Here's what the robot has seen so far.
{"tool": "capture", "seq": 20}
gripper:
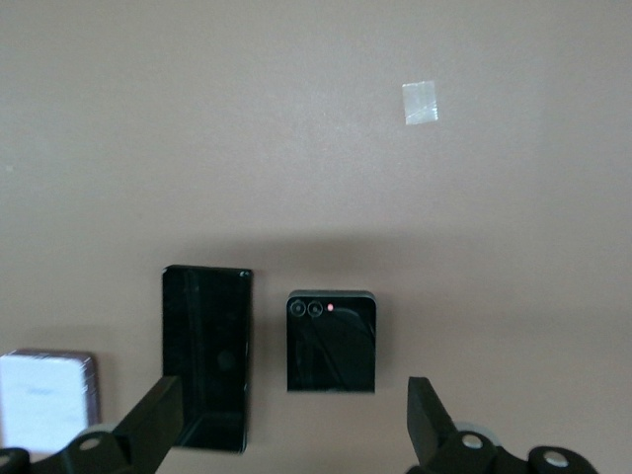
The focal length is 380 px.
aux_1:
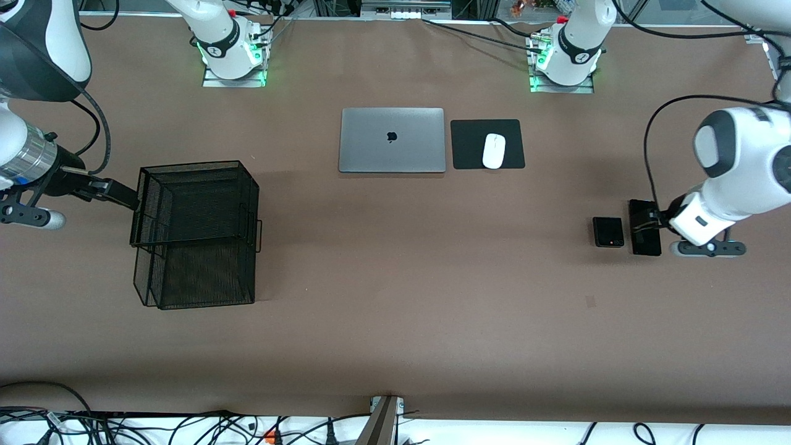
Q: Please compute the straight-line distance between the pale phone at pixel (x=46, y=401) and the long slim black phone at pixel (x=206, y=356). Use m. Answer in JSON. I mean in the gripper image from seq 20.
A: {"answer_m": 0.140}
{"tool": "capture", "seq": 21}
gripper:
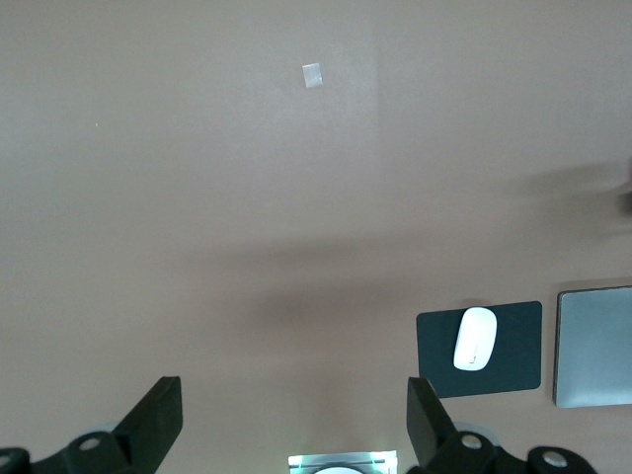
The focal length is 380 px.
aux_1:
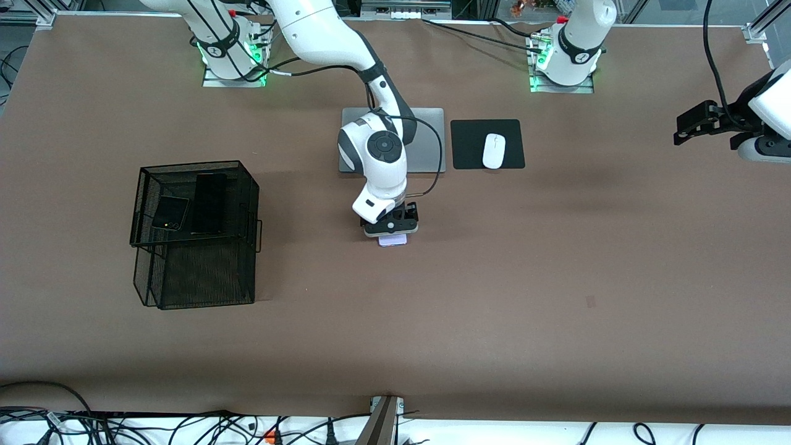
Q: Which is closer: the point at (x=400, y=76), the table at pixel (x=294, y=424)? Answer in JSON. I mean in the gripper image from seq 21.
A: {"answer": "point at (x=400, y=76)"}
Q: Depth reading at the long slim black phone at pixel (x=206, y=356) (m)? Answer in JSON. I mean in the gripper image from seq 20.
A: {"answer_m": 0.313}
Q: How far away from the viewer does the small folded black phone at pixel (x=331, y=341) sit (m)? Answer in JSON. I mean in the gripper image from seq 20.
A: {"answer_m": 0.299}
